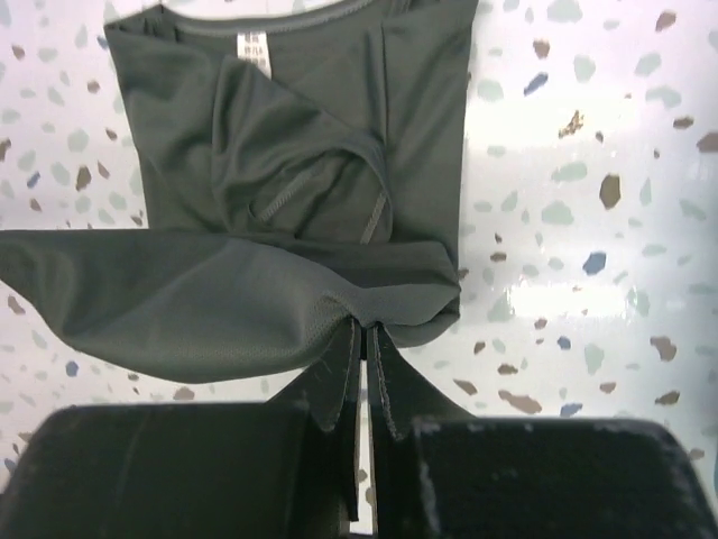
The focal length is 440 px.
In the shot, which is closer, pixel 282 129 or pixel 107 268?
pixel 107 268

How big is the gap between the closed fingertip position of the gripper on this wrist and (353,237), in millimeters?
157

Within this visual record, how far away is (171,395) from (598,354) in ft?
1.081

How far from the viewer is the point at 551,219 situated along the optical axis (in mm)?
282

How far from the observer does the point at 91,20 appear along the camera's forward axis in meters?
0.310

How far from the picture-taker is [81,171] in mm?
337

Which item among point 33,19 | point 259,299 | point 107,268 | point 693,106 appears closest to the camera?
point 259,299

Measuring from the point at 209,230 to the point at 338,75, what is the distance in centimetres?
14.0

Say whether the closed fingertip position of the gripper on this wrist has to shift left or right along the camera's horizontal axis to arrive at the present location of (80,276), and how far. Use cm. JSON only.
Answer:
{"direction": "left", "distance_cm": 12.7}

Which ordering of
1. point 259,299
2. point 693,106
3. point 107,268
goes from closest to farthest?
point 259,299
point 107,268
point 693,106

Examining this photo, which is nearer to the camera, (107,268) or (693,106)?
(107,268)

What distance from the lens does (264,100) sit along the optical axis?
28.8cm

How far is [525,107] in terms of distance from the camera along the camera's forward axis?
0.887 ft

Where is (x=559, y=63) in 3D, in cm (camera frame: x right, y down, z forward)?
(11.5, -12.8, 26.2)

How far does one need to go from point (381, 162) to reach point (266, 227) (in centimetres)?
9.2

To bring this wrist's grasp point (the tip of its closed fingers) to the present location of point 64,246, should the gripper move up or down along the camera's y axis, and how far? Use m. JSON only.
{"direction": "up", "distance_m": 0.031}

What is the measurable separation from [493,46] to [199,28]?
196 mm

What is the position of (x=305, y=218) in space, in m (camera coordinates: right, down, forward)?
(-0.043, -0.040, 0.303)

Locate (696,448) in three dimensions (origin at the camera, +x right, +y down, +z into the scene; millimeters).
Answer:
(222, 116, 294)

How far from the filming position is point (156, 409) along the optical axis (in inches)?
1.32

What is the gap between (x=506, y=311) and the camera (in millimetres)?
299

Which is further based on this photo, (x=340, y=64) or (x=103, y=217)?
(x=103, y=217)

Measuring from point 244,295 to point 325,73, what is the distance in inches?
7.15

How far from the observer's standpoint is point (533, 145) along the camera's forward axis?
27.4cm

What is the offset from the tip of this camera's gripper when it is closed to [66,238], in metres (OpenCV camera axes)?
(-0.135, -0.035, 0.048)

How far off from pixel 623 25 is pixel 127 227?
0.362 m

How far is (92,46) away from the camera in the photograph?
0.314 metres
